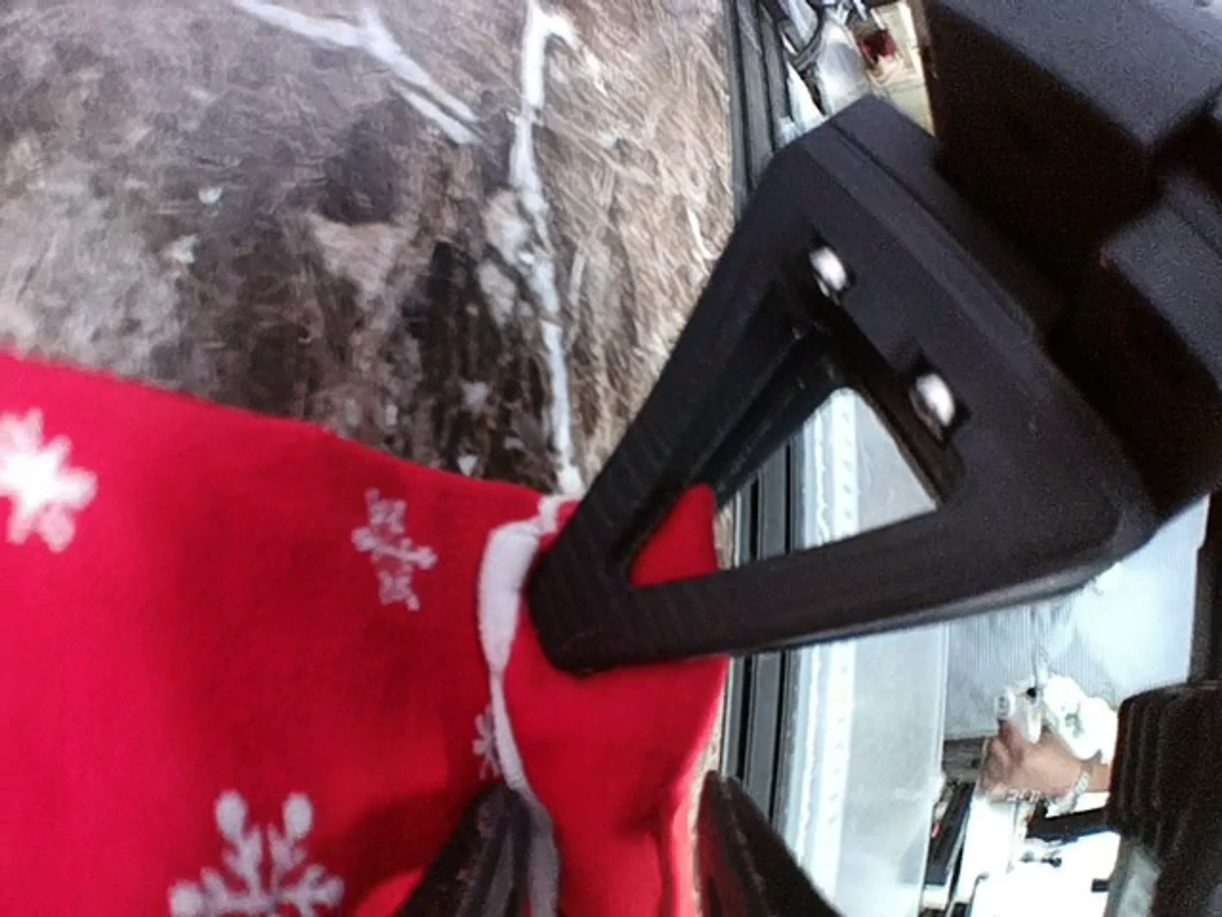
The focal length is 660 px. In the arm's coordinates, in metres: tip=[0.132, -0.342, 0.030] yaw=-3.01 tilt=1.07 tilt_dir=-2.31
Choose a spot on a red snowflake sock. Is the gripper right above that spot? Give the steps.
Red snowflake sock: at (260, 717)
Going straight down, the gripper lands at: (609, 803)
Offset right in the picture ≈ -0.049 m
Offset up in the picture ≈ 0.020 m
Picture right, in the arm's axes = (cos(yaw), sin(yaw)) = (cos(-3.01), sin(-3.01)) = (-0.991, -0.131)
Picture up, in the arm's axes = (-sin(yaw), cos(yaw)) = (0.131, -0.991)
Move = offset right · picture right + offset up · picture up = -0.049 · (-0.991, -0.131) + 0.020 · (0.131, -0.991) = (0.051, -0.013) m
Goal = tip + move = (0.132, -0.342) + (0.051, -0.013) = (0.183, -0.355) m
Distance to move = √(0.051² + (-0.013)²) = 0.053 m
Lined up (within 0.02 m)? 0.053 ≥ 0.02, so no
